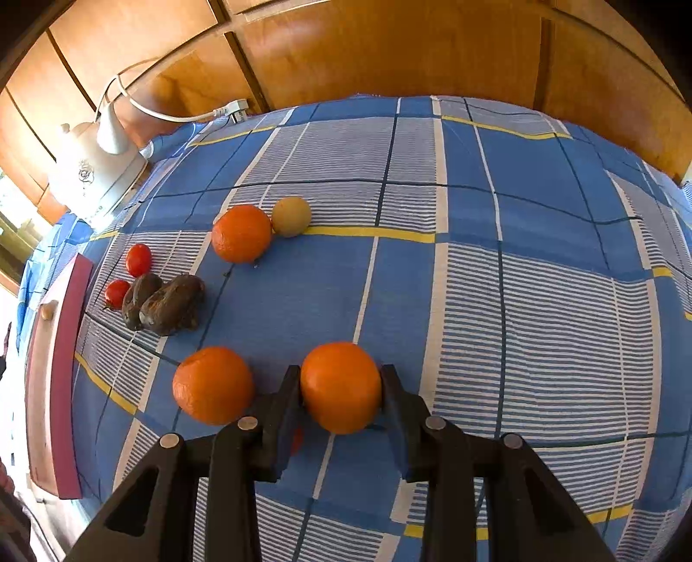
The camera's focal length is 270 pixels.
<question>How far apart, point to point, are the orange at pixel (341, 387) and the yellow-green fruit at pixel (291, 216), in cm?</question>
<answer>10.9 cm</answer>
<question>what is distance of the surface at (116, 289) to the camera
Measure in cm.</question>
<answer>16.8 cm</answer>
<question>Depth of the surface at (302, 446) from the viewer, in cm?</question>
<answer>11.4 cm</answer>
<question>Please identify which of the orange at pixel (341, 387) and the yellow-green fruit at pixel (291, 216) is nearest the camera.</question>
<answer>the orange</answer>
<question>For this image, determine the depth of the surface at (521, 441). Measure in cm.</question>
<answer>6.1 cm</answer>
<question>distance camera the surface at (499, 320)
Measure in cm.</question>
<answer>11.9 cm</answer>
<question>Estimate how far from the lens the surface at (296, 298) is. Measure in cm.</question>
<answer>15.0 cm</answer>
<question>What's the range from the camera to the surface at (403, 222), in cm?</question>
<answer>15.7 cm</answer>
